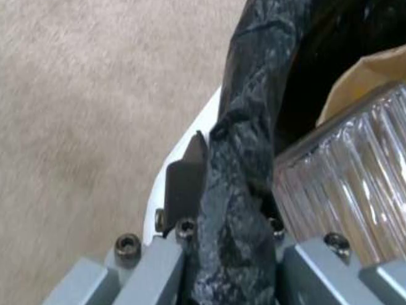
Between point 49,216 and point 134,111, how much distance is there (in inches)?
7.89

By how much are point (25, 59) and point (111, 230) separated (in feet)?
0.990

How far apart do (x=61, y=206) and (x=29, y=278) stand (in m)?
0.087

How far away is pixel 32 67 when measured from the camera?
0.527 m

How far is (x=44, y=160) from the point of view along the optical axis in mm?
461

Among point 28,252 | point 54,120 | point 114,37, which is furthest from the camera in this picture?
point 114,37

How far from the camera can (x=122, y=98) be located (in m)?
0.554

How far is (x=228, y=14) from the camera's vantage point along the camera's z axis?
74.8 cm

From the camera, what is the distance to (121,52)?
59.9 cm

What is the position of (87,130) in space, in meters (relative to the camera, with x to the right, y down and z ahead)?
(-0.198, -0.028, 0.504)

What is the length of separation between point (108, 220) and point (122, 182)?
5.3cm

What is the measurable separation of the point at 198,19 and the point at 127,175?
360mm

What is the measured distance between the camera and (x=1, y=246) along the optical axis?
15.46 inches

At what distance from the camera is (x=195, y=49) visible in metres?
0.663

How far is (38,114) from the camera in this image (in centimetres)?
49.1

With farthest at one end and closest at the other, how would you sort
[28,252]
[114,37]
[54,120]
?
1. [114,37]
2. [54,120]
3. [28,252]

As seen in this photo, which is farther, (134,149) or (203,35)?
(203,35)

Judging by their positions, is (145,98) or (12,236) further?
(145,98)

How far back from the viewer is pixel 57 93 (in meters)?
0.519

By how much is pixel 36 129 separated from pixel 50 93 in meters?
0.062

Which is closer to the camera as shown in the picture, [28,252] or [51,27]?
[28,252]

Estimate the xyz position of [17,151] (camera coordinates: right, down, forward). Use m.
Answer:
(-0.293, -0.001, 0.454)

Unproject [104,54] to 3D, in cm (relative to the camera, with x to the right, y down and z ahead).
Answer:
(-19.7, -14.7, 58.7)
